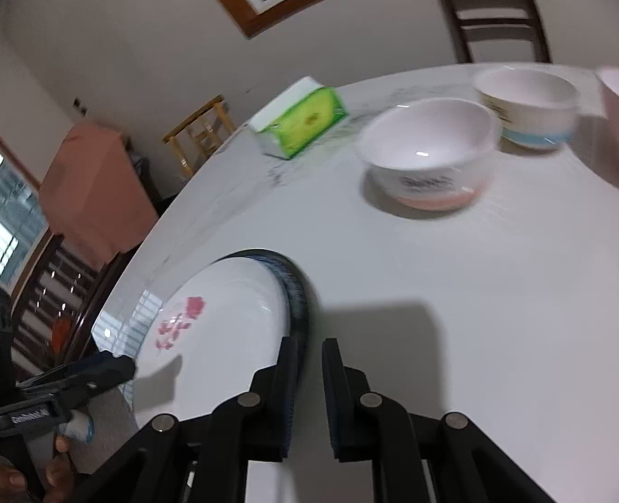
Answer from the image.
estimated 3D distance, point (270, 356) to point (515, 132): 10.9 inches
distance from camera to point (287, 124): 15.0 inches
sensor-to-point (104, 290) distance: 68.3 inches
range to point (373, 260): 8.4 inches
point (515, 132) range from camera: 7.1 inches
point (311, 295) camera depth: 8.7 inches
